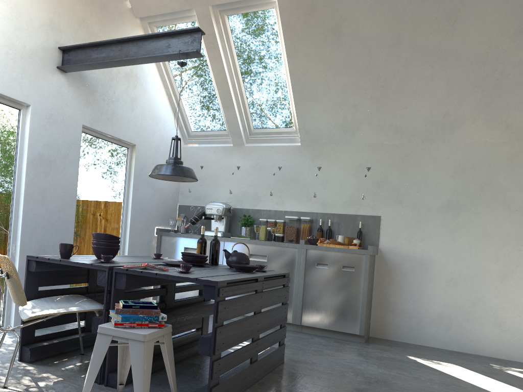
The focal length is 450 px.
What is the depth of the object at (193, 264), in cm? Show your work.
Edge pixels: (178, 263), (210, 264)
Actual size ≈ 27.0 cm
Size in the image = sqrt((210 - 178)^2 + (264 - 263)^2) = 32 px
Depth = focal length * actual size / size in the image = 450 * 27.0 / 32 = 379.7 cm
